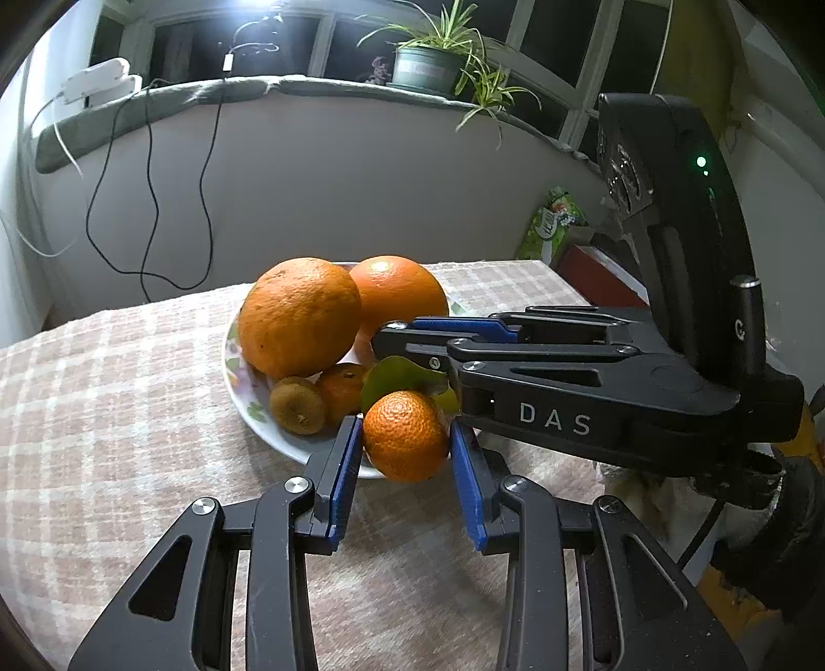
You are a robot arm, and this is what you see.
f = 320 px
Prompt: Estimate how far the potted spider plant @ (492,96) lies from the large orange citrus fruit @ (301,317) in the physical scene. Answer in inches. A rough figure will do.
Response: About 19 inches

